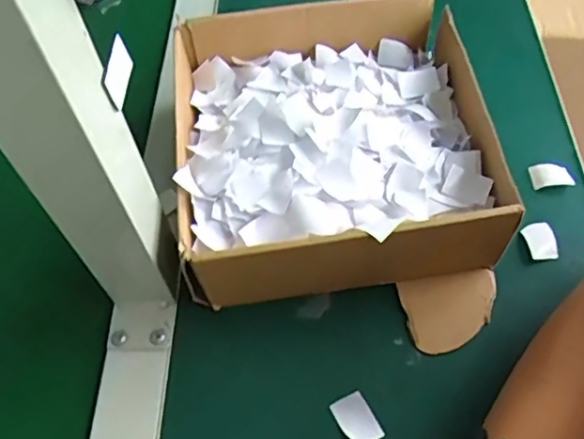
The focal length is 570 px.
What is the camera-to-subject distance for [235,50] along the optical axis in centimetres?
44.1

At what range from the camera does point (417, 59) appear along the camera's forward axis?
1.494ft

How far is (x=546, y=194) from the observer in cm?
41.5

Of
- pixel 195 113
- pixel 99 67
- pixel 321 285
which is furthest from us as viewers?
pixel 195 113

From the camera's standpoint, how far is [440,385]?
1.128 feet

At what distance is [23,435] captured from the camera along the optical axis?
1.213ft

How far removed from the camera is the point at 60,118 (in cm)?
22.9

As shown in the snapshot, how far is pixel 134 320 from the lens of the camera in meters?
0.375

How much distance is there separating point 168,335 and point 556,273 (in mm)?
263

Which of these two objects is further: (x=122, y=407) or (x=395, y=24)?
(x=395, y=24)

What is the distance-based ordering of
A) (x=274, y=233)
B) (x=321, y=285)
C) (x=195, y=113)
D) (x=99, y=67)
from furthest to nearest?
(x=195, y=113), (x=321, y=285), (x=274, y=233), (x=99, y=67)

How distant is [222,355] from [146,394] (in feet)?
0.165

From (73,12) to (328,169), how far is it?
0.549ft

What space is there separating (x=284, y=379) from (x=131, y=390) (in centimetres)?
9.3

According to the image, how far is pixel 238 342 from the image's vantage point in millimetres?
366

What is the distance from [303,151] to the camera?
0.356 m

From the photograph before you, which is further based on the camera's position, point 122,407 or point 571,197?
point 571,197

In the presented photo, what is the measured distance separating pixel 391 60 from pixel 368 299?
19.8 centimetres

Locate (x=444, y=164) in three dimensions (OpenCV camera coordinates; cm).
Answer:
(10.3, -3.7, 37.7)

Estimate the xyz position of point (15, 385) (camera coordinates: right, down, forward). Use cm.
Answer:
(-18.3, 11.0, 38.7)

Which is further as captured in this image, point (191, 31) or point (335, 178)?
point (191, 31)

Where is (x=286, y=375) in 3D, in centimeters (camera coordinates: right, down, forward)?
(-0.3, 9.6, 35.4)
